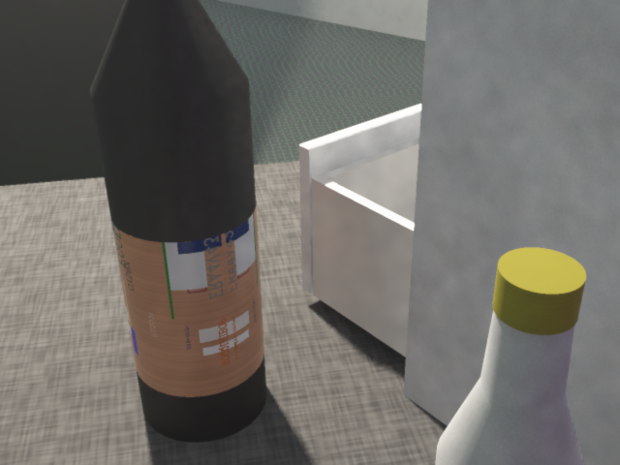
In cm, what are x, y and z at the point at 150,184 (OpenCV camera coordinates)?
(-8.6, -2.6, 41.2)

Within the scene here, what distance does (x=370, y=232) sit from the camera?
0.54m

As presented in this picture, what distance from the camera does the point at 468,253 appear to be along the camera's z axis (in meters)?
0.44

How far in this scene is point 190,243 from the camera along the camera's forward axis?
0.43 metres

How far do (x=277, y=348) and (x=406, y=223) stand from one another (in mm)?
153

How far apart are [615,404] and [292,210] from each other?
44.8 centimetres

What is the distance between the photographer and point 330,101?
2840 millimetres

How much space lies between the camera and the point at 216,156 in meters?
0.41

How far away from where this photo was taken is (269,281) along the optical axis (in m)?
0.67

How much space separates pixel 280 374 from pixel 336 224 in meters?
0.12

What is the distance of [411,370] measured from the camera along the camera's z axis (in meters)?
0.53

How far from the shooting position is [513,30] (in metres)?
0.37

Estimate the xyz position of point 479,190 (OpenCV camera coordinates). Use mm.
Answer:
(95, -24, 420)

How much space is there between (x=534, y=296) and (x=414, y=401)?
30.3cm

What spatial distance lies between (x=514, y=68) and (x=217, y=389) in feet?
0.88

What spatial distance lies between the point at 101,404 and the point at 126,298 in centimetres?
11.0

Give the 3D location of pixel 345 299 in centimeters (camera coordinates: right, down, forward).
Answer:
(2.8, 5.3, 59.7)

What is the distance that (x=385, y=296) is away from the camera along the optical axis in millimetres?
555
